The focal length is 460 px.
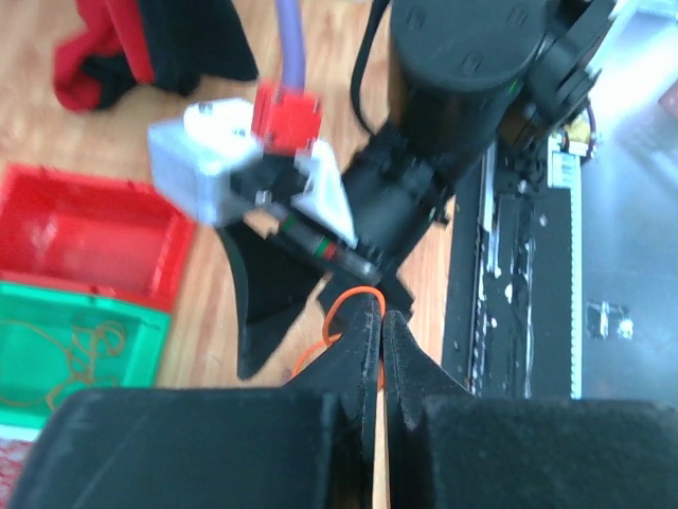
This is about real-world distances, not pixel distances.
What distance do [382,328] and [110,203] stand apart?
0.487 metres

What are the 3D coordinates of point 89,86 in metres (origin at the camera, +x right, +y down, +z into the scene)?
(-0.291, -0.197, 0.565)

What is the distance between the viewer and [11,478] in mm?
463

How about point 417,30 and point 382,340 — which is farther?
point 417,30

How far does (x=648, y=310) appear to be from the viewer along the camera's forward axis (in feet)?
1.744

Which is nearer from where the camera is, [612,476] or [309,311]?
[612,476]

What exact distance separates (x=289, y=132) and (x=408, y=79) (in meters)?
0.050

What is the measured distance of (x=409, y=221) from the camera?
23.0 cm

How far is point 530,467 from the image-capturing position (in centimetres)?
3.0

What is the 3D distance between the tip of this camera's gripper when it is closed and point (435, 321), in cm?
39.7

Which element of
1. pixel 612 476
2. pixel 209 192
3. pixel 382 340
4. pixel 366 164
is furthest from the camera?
pixel 366 164

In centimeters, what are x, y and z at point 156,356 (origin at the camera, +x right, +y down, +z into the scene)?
(-18.6, 10.5, 48.5)

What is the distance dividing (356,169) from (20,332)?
46.6 cm

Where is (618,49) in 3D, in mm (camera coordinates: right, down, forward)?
(419, -309, 648)

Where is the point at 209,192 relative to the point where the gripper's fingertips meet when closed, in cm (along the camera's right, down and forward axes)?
(-5.7, -4.1, 1.0)

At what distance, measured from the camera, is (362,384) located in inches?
3.32

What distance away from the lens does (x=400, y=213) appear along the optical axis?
0.227 meters

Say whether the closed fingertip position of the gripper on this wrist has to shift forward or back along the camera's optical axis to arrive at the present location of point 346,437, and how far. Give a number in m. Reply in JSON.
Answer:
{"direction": "back", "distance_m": 0.104}

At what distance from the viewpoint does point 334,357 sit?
0.099 meters

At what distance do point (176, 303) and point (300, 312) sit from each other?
11.01 inches

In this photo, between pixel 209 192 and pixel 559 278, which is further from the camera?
pixel 559 278

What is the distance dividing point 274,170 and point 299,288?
0.449 feet

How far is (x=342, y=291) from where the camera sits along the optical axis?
0.655 ft

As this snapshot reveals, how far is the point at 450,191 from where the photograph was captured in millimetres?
245

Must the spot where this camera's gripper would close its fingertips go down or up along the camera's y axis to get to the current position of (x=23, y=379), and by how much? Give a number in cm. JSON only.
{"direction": "down", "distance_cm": 11.0}

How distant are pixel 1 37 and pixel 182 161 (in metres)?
0.651

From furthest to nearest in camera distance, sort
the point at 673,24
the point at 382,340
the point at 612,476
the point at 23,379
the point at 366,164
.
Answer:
the point at 673,24 → the point at 23,379 → the point at 366,164 → the point at 382,340 → the point at 612,476
